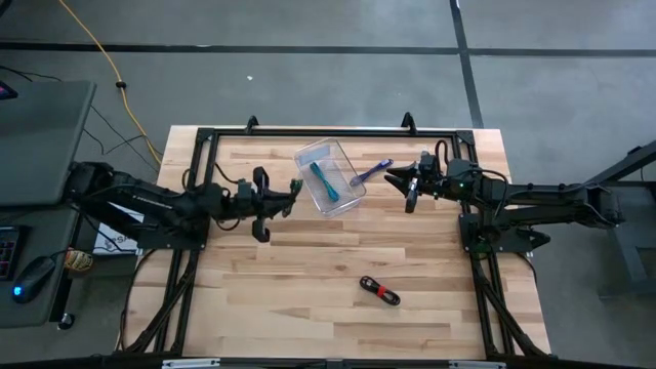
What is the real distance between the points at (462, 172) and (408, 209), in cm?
15.5
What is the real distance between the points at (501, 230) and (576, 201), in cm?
21.9
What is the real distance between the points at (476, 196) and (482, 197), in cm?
3.0
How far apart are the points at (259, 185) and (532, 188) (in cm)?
64.7
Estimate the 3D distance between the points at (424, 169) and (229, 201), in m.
0.477
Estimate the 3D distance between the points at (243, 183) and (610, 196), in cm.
83.0
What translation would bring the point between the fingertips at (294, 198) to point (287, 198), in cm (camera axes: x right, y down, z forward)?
-1.7, 0.0, -0.6
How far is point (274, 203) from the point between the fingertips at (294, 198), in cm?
5.2
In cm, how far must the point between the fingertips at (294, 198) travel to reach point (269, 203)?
6.4
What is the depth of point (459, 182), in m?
0.738
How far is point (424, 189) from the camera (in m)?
0.825
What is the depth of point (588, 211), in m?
0.714
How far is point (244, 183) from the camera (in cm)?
75.3
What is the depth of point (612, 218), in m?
0.716
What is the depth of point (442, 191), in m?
0.808
